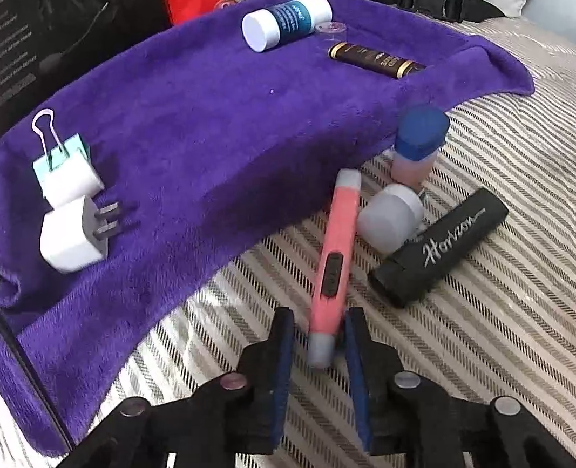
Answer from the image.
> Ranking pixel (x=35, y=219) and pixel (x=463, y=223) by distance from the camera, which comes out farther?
Pixel (x=35, y=219).
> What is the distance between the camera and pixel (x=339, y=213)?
137 millimeters.
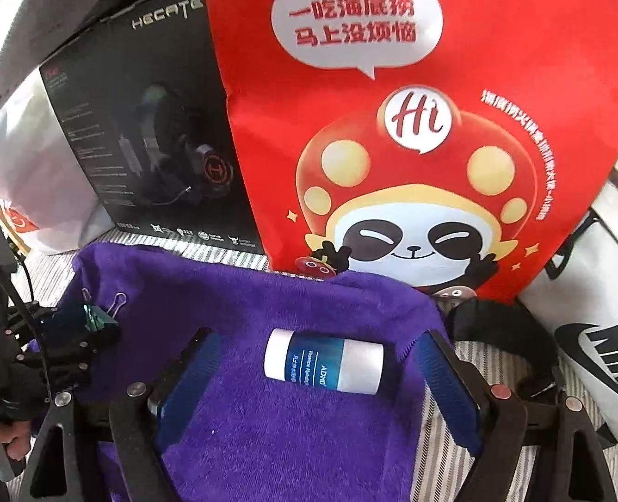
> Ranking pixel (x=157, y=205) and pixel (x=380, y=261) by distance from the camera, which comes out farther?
Pixel (x=157, y=205).
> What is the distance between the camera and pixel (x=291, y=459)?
154 millimeters.
